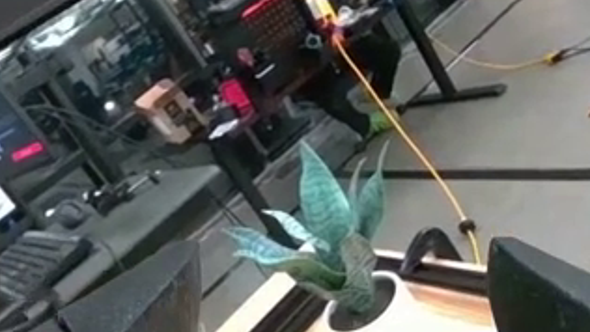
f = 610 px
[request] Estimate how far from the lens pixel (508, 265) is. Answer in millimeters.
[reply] 96 millimeters.
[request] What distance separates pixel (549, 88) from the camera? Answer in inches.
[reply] 121.8 inches.
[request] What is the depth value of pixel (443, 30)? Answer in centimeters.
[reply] 498.2 centimeters.
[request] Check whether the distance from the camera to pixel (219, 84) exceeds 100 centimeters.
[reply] Yep.
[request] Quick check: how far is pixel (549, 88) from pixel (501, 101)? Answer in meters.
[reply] 0.269 meters.
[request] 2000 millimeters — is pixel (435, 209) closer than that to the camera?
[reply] Nope.
